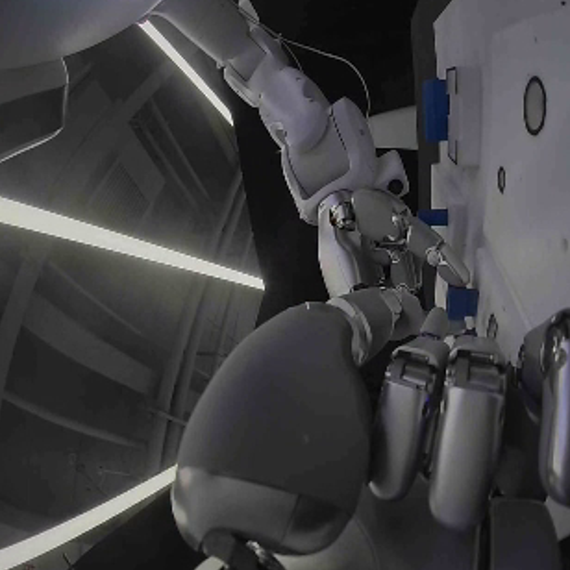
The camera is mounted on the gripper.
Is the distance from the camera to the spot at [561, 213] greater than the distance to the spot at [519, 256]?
no
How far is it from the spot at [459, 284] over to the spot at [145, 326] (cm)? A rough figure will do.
roughly 255 centimetres
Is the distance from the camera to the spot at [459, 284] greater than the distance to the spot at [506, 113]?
yes
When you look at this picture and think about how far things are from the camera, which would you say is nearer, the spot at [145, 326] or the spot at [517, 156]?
the spot at [517, 156]
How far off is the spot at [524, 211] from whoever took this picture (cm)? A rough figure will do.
roughly 8 centimetres
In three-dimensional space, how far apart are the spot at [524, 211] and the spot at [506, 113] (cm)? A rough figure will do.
roughly 4 centimetres
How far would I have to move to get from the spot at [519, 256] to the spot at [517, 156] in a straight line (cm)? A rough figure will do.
roughly 4 centimetres
